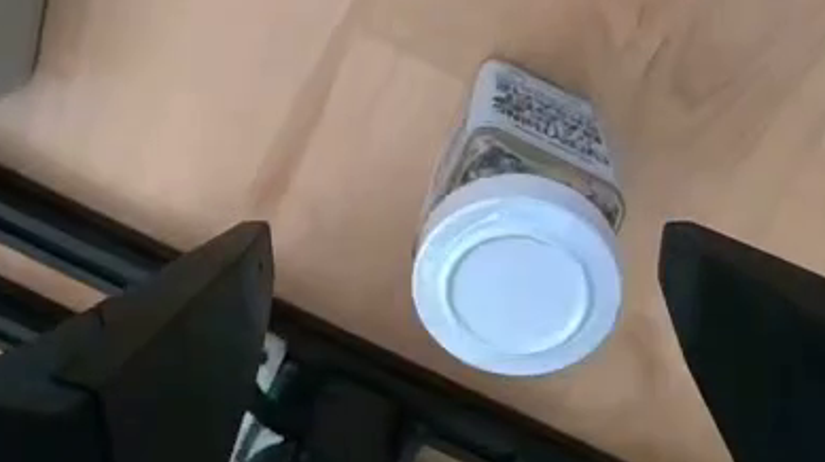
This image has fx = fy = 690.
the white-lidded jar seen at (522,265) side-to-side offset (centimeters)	right 1.6
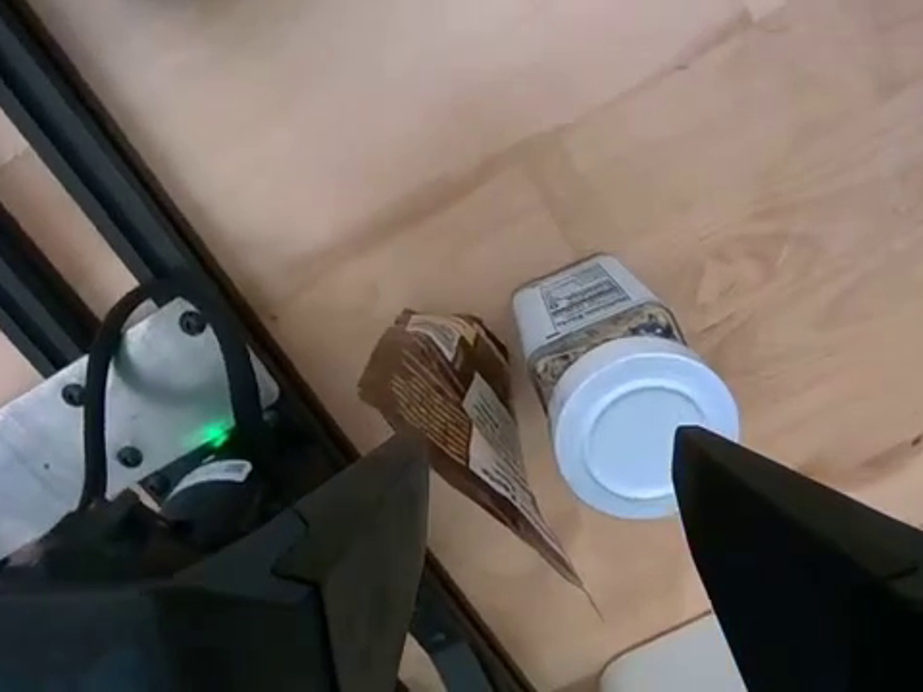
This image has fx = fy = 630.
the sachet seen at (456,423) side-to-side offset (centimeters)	left 1.8
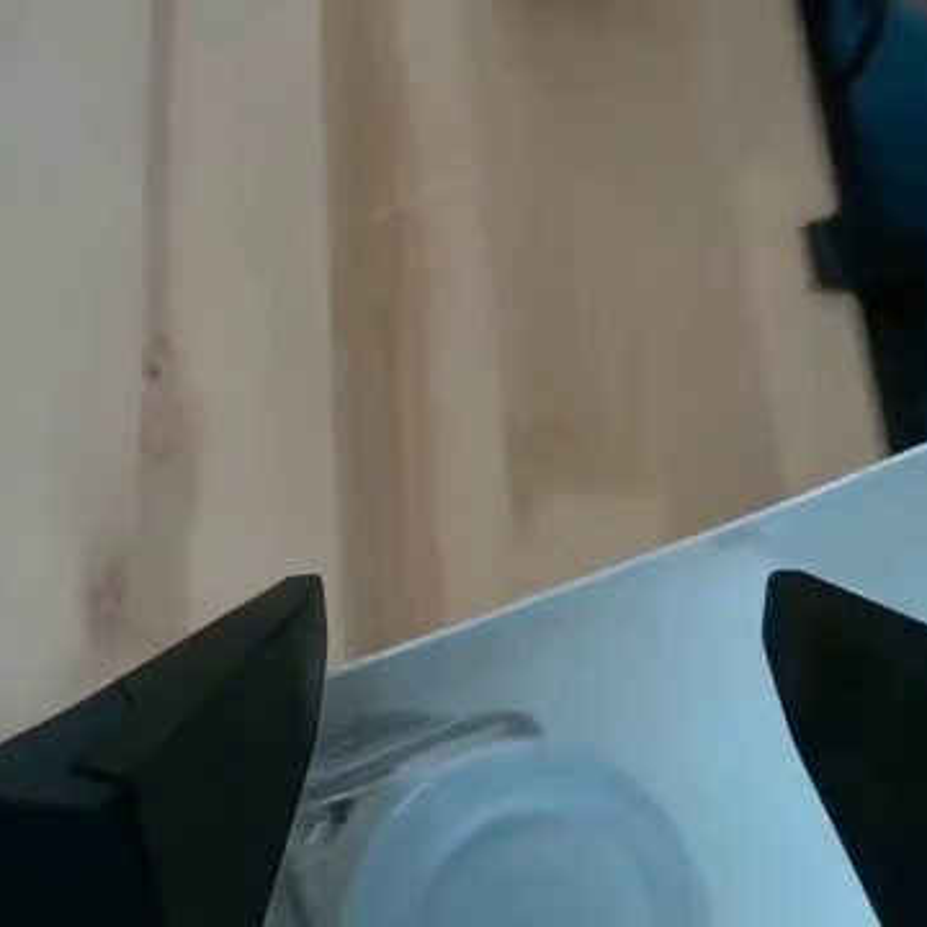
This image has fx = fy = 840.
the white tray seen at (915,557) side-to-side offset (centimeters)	right 9.9
